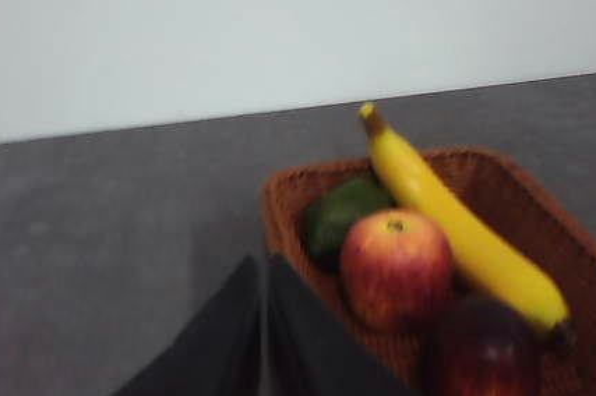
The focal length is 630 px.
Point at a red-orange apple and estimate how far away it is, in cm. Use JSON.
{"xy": [395, 253], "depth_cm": 37.4}
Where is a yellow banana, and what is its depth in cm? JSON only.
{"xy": [492, 264], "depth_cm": 39.4}
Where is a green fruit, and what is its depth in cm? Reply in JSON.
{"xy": [332, 212], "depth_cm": 44.5}
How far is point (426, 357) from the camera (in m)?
0.333
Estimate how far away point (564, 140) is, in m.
0.658
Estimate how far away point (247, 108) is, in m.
0.787
